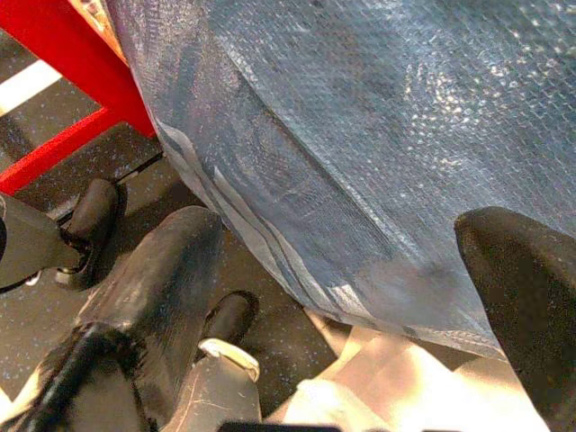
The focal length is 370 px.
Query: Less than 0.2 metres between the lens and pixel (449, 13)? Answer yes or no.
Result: yes
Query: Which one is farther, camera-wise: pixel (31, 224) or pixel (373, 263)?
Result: pixel (31, 224)
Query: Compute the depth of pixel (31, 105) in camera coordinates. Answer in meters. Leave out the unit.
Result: 0.621
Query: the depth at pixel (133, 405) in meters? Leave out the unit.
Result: 0.060
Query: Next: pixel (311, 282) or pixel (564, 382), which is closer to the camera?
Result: pixel (564, 382)
